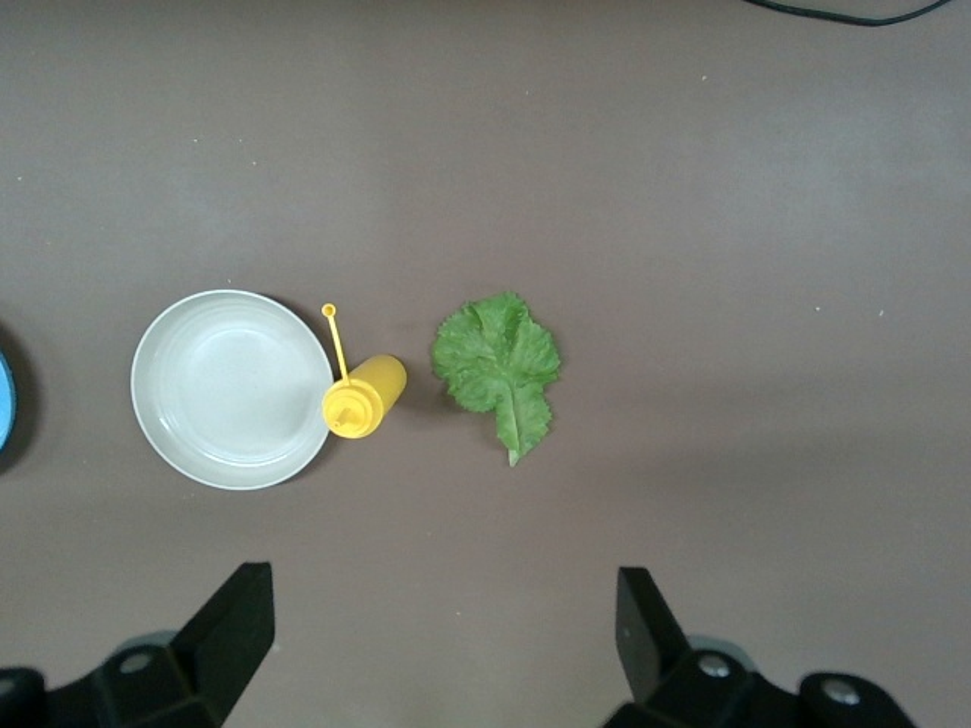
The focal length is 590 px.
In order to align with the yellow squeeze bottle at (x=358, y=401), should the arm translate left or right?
Left.
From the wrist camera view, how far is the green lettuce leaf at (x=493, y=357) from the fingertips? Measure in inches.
Roughly 16.1 inches.
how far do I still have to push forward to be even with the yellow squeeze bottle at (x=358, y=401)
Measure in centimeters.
Roughly 27.6 centimeters.
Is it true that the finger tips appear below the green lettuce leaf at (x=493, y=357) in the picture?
Yes.
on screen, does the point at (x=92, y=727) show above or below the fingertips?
Below.
